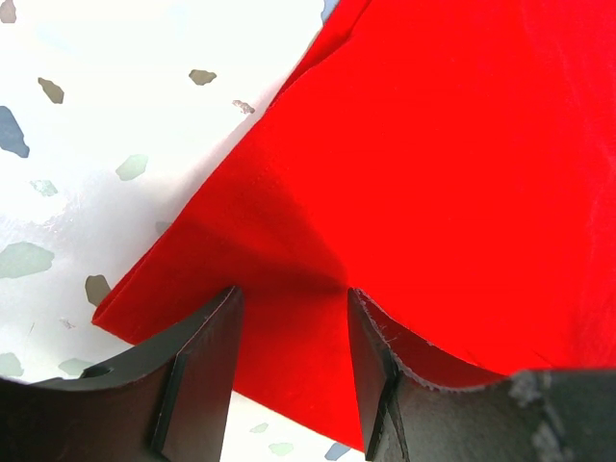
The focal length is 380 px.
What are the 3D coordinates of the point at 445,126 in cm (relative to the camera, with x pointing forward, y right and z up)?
(17.2, 6.0, 4.9)

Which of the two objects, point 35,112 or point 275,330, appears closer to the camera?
point 35,112

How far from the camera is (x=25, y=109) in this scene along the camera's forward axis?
0.111m

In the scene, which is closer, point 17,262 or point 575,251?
point 17,262

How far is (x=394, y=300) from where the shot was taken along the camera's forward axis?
18.4 centimetres

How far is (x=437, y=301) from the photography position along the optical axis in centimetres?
19.6

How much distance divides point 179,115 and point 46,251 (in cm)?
6.3

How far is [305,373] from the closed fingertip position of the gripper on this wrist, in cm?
4.8

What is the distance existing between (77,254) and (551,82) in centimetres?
23.1

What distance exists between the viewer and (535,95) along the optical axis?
190 millimetres

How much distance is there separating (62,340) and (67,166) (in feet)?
0.199

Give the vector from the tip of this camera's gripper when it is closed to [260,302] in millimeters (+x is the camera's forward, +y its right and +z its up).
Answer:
(7, -14, -4)

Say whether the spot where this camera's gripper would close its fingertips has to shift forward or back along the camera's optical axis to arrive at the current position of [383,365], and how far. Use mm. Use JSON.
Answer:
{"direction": "back", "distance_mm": 70}

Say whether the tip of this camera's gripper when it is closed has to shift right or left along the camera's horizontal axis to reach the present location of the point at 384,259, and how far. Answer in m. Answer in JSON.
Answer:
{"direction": "right", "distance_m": 0.041}

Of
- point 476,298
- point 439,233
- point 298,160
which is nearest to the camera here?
point 298,160

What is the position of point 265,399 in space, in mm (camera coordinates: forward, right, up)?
(169, -22, -75)

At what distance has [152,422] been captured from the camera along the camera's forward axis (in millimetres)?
64

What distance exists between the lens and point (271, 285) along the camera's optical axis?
6.10 inches

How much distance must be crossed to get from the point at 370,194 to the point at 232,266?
0.216 ft

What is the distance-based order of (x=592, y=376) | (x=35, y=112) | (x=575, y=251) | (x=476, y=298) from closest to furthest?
1. (x=592, y=376)
2. (x=35, y=112)
3. (x=476, y=298)
4. (x=575, y=251)

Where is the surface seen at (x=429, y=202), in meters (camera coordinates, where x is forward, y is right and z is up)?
(0.178, 0.055, 0.015)

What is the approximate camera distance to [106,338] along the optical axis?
13.6 centimetres

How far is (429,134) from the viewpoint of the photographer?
16.9 cm

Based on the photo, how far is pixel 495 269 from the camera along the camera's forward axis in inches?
8.19

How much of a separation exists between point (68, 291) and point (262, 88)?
0.098m

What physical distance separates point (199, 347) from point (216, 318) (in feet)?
0.062

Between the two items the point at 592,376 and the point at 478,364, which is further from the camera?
the point at 478,364
